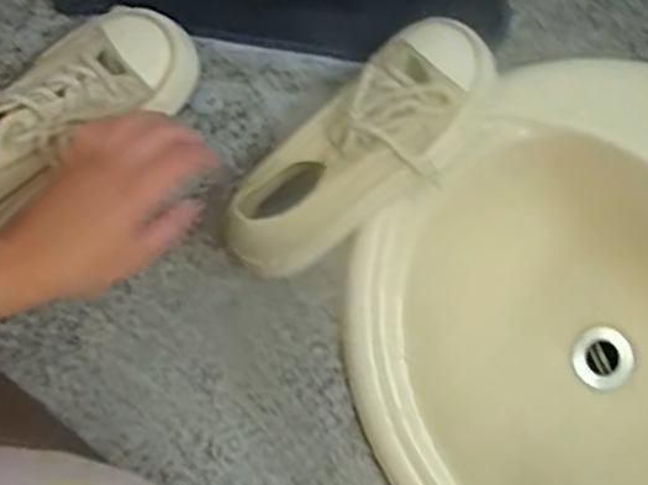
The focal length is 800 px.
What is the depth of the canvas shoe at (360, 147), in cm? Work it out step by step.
Edge pixels: (242, 265), (482, 39)
Physical size across the line of sight ≈ 26.1 cm
Size in pixels = √((482 − 242)² + (265 − 39)²) = 330 px
Distance = focal length × physical size ÷ size in pixels = 800 × 26.1 ÷ 330 = 63.3 cm
